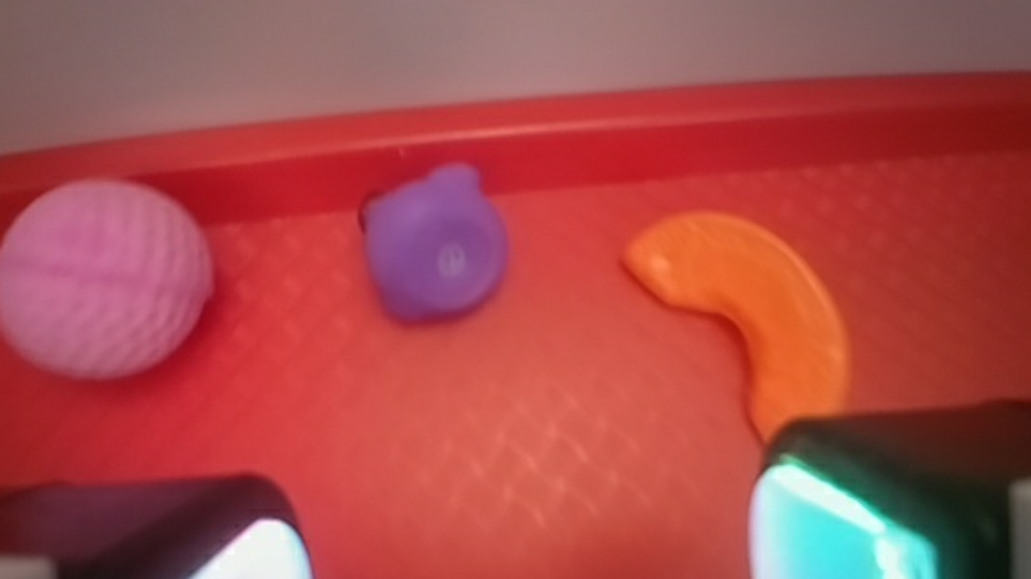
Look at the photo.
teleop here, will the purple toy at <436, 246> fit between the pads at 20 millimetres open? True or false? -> false
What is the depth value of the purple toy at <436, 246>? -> Roughly 0.134 metres.
